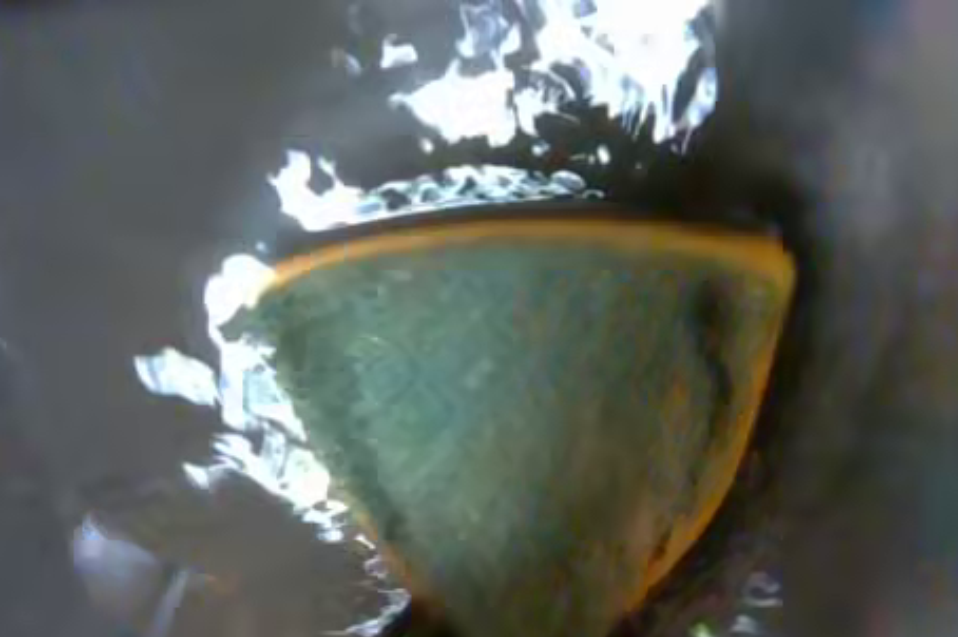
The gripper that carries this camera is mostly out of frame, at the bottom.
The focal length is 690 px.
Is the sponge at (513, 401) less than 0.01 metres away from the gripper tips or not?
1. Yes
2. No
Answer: 2
